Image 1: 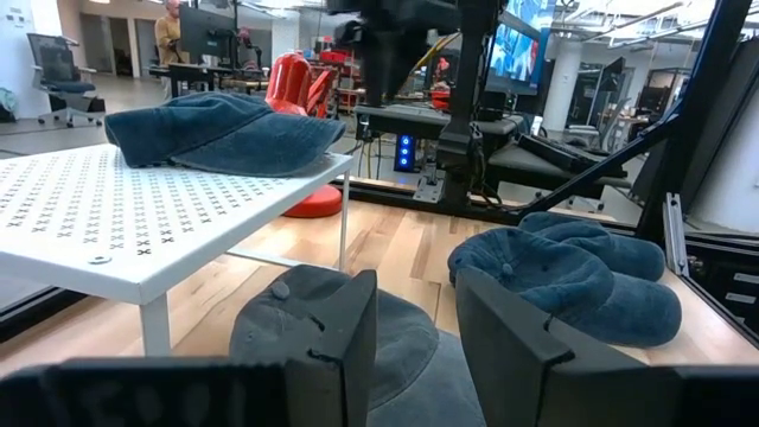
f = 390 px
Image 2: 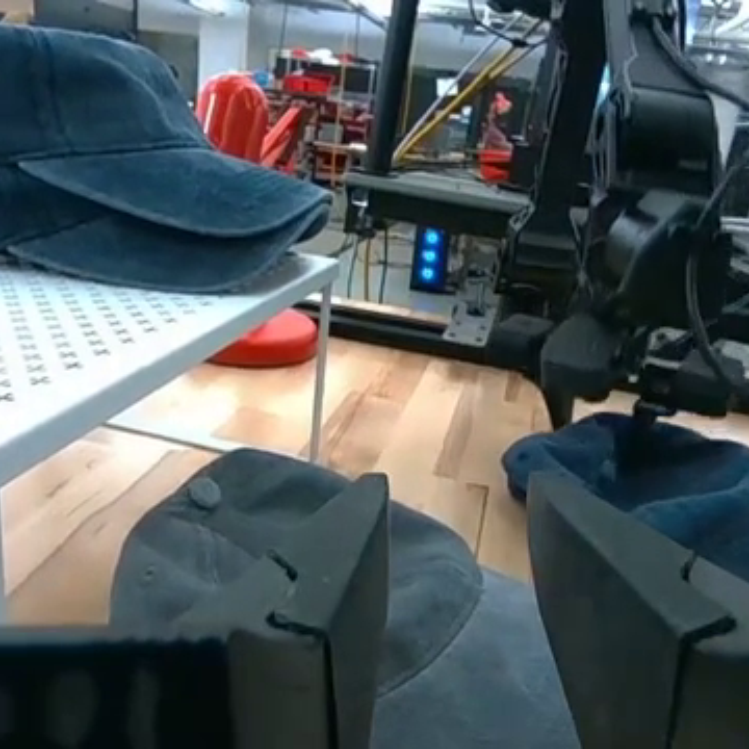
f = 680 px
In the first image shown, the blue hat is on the right.
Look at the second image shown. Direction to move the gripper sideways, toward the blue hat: left.
